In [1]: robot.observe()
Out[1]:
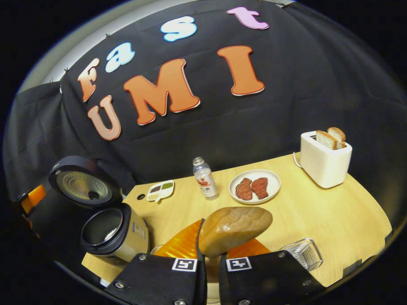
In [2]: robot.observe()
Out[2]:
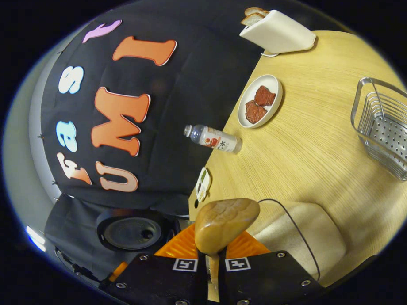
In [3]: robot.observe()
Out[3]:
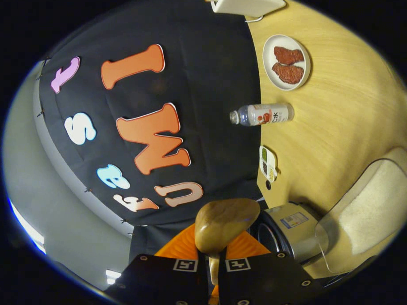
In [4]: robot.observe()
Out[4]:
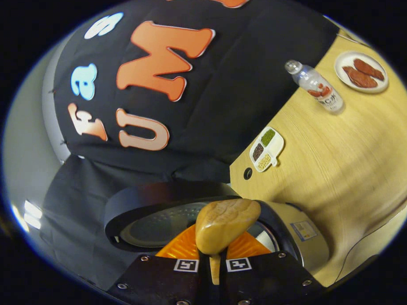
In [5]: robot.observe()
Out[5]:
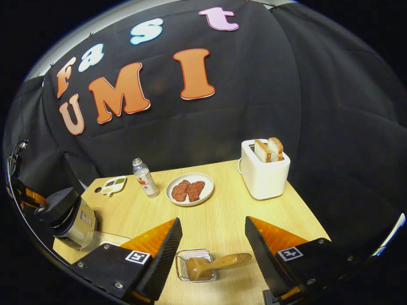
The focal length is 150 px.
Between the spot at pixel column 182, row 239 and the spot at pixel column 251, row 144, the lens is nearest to the spot at pixel column 182, row 239.
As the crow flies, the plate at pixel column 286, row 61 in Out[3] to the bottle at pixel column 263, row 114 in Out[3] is 0.196 meters.
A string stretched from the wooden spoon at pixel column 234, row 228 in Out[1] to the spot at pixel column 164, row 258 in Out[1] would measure 0.049 meters.
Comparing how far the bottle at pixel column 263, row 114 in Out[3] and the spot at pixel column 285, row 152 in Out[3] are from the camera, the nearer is the bottle at pixel column 263, row 114 in Out[3].
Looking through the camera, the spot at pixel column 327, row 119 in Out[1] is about 0.558 meters away.
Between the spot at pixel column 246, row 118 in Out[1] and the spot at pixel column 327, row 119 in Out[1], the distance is 0.503 meters.
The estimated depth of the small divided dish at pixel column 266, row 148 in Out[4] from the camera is 0.489 meters.
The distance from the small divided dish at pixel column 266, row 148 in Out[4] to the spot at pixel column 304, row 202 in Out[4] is 0.276 meters.
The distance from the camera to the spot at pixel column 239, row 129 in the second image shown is 0.506 meters.
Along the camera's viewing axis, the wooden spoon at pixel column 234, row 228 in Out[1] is 0.065 meters out.
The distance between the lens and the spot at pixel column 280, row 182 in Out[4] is 0.379 meters.
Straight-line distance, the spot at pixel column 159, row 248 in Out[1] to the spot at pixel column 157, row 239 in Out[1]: 0.044 meters.
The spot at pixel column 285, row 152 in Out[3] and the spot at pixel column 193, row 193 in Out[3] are 0.664 meters apart.
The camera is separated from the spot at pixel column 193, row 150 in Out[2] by 0.783 meters.
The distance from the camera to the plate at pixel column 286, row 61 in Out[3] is 0.250 meters.
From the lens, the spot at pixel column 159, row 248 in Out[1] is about 0.352 meters away.
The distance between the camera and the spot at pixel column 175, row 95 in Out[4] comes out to 0.523 meters.
